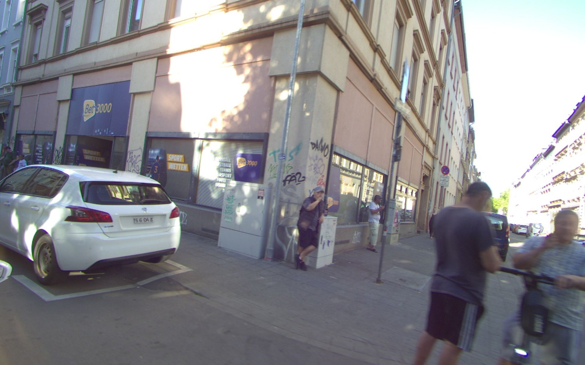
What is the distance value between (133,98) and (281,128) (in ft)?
20.2

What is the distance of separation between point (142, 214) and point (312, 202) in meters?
3.07

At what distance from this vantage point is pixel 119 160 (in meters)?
10.7

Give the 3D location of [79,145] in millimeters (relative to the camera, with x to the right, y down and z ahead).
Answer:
(-8571, -1742, 12051)

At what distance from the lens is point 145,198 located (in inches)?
170

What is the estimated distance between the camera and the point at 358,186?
929 cm

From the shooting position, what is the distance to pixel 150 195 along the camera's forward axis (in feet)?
14.5

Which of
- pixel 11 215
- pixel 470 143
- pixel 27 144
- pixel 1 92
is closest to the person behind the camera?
pixel 11 215

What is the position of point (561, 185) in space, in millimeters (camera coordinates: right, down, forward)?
(37326, -708, 41917)

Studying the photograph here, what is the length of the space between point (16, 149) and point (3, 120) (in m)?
5.24

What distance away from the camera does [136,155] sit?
966 centimetres

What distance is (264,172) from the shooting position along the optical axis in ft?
22.2

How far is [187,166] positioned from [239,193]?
2665 mm

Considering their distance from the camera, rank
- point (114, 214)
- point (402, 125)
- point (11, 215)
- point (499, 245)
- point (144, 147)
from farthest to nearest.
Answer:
point (144, 147) > point (402, 125) > point (11, 215) > point (114, 214) > point (499, 245)

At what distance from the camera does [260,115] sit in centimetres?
699

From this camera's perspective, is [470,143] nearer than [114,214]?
No

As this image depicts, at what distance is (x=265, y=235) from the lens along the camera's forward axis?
629 centimetres

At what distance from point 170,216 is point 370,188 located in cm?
698

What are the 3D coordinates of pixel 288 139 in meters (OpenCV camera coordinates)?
(-0.11, -1.06, 6.48)

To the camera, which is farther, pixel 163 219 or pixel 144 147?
pixel 144 147

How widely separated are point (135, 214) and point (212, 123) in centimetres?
431

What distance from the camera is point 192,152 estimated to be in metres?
8.33

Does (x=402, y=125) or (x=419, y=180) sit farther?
(x=419, y=180)
